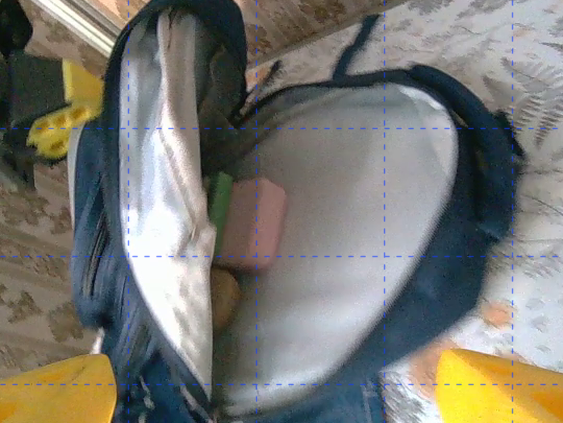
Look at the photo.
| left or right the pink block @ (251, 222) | left |
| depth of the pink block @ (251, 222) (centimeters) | 32 |
